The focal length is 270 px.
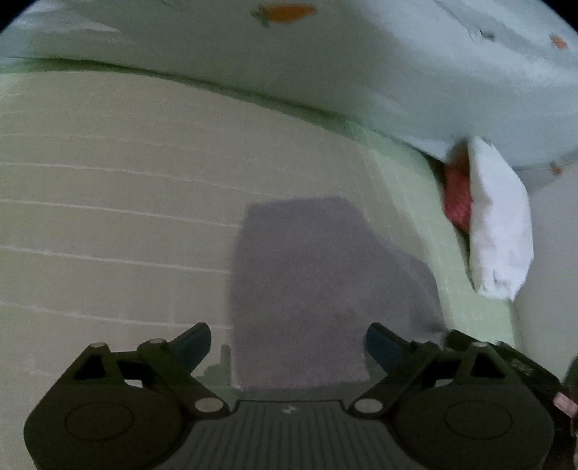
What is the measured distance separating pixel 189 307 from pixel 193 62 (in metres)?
0.312

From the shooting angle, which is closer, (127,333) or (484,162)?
(127,333)

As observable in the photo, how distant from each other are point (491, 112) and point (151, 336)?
0.596 metres

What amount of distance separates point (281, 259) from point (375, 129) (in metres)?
0.369

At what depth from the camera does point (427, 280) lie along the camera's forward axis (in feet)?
1.089

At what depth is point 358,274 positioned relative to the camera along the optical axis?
27.4 cm

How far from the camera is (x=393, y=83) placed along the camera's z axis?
309mm

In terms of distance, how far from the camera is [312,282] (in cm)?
24.6

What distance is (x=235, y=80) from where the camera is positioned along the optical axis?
31.0 cm

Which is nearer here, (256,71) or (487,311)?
(256,71)

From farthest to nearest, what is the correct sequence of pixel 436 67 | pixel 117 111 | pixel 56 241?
1. pixel 436 67
2. pixel 117 111
3. pixel 56 241

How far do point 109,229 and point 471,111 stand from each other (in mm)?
556

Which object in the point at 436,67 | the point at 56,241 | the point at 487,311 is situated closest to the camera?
the point at 56,241

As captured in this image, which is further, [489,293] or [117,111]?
[489,293]

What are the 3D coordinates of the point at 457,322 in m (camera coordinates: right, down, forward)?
(0.258, 0.091, 0.342)

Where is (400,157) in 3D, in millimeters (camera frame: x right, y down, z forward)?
(225, -209, 475)

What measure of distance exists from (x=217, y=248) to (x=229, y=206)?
0.157 feet

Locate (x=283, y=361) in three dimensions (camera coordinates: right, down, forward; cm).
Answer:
(-0.3, 7.8, 20.4)

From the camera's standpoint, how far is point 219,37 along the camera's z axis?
23.2cm

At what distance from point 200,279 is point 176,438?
0.166m

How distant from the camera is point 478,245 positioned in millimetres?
411

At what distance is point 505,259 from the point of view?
40.6 cm

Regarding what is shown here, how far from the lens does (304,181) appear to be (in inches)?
12.14
